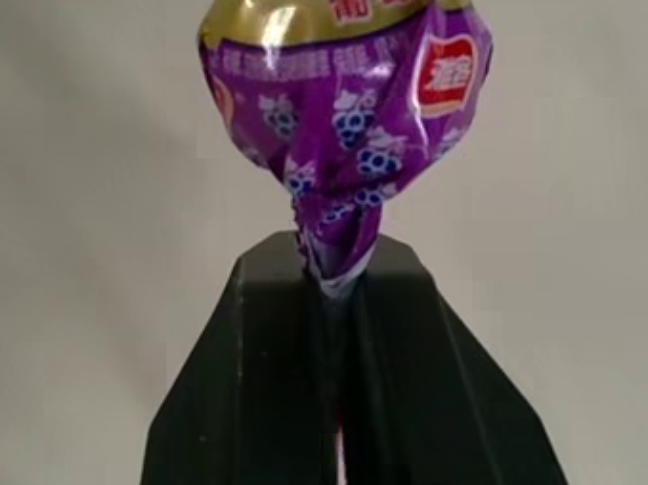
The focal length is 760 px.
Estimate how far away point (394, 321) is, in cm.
7.4
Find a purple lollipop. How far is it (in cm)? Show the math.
Pixel: (345, 77)
Edges: (238, 147), (472, 5)
Span in pixels = sqrt((472 - 238)**2 + (147 - 5)**2) = 274 px
Actual span ~ 2.7 cm
Depth = focal length * actual span / span in pixels = 760 * 2.7 / 274 = 7.5 cm
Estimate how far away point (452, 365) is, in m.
0.070
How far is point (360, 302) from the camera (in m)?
0.077
